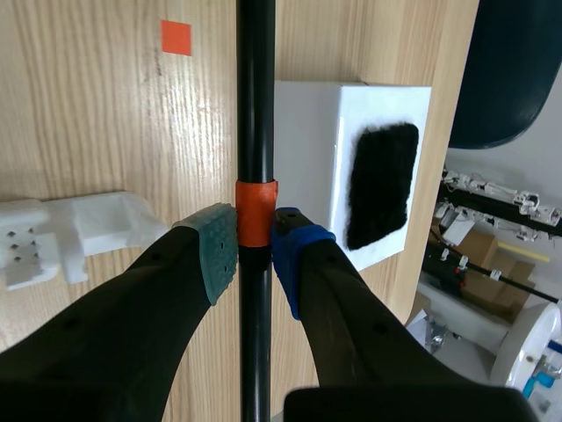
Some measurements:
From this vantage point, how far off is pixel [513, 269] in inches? 83.9
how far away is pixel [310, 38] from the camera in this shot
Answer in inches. 11.2
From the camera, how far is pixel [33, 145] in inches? 7.6
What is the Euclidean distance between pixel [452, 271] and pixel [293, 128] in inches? 85.0
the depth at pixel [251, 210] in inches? 4.4
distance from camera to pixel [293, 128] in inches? 10.4
